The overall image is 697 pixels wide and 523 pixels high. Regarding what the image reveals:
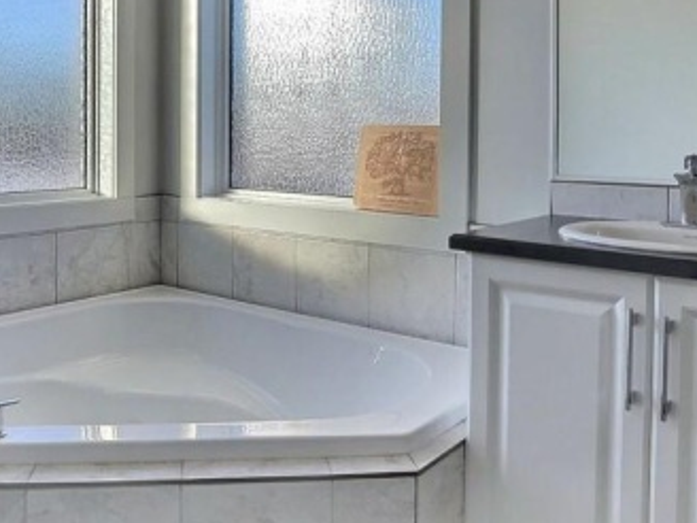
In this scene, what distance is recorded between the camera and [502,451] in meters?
1.85

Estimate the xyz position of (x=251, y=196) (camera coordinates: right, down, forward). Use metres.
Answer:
(-0.36, -0.24, 2.95)

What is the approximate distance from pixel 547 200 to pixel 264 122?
3.69ft

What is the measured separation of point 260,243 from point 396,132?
2.10 feet

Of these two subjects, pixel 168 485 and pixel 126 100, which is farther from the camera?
pixel 126 100

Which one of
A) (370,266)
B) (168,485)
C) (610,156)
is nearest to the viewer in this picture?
(168,485)

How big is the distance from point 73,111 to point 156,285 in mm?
726

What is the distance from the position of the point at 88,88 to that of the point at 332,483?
182cm

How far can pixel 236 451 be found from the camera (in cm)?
172

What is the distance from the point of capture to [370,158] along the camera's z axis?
102 inches

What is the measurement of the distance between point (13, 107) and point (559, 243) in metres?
1.87

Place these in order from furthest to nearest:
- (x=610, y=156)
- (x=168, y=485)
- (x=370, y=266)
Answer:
(x=370, y=266) → (x=610, y=156) → (x=168, y=485)

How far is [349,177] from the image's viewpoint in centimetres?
271

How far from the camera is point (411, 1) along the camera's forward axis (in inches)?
97.6

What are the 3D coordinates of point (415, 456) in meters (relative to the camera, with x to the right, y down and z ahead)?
(0.13, 0.39, 1.79)

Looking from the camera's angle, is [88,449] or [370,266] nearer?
[88,449]

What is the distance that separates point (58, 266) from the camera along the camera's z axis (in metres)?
2.76

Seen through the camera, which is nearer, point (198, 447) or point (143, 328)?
point (198, 447)

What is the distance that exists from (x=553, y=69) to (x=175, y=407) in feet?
5.07

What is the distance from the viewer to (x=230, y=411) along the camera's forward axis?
105 inches

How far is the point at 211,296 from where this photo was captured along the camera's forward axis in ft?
9.74

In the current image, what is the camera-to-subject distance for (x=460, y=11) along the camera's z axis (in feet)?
7.45

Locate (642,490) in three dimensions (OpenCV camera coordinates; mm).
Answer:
(550, 419, 1689)
